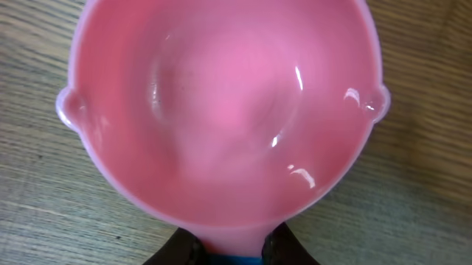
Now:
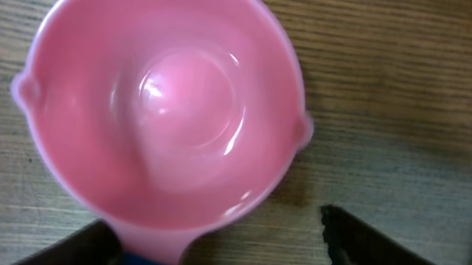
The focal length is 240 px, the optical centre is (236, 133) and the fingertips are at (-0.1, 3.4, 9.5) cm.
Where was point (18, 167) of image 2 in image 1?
[26, 162]
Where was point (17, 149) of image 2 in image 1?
[29, 143]
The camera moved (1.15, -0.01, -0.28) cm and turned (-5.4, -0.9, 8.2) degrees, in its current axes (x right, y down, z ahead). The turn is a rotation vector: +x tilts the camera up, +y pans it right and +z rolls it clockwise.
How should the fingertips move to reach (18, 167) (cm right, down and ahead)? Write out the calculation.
Same point in image 1: (26, 162)
Lens distortion: small
With the camera's turn undone = (26, 162) rotated by (5.4, 0.9, -8.2) degrees = (40, 168)
Shift in x = 40 - 18 = 22 px
Pixels from centre = 40 - 236 = -196 px
Depth = (focal length · move right - pixels from centre · move ahead) / shift = (240 · 1.15 - (-196) · (-0.28)) / 22 = (276 - 54.88) / 22 = 221.12 / 22 = 10.1 cm
Right of the camera = (x - centre x) · depth / focal length = (18 - 236) · 10.1 / 240 = -9.2 cm
Down from the camera = (y - centre y) · depth / focal length = (167 - 133) · 10.1 / 240 = 1.4 cm
Offset = (right, down, depth) - fingertips = (-9.2, 1.4, 10.1) - (-0.1, 3.4, 9.5) = (-9.1, -2.0, 0.6) cm
If I closed now, would that point be between the fingertips? no
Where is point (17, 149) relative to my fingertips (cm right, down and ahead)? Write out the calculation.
Same point in image 1: (29, 143)
Lens distortion: small
With the camera's turn undone = (29, 143) rotated by (5.4, 0.9, -8.2) degrees = (38, 149)
Shift in x = 38 - 17 = 21 px
Pixels from centre = 38 - 236 = -198 px
Depth = (focal length · move right - pixels from centre · move ahead) / shift = (240 · 1.15 - (-198) · (-0.28)) / 21 = (276 - 55.44) / 21 = 220.56 / 21 = 10.5 cm
Right of the camera = (x - centre x) · depth / focal length = (17 - 236) · 10.5 / 240 = -9.6 cm
Down from the camera = (y - centre y) · depth / focal length = (149 - 133) · 10.5 / 240 = 0.7 cm
Offset = (right, down, depth) - fingertips = (-9.6, 0.7, 10.5) - (-0.1, 3.4, 9.5) = (-9.5, -2.7, 1.0) cm
If I closed now, would that point be between the fingertips? no
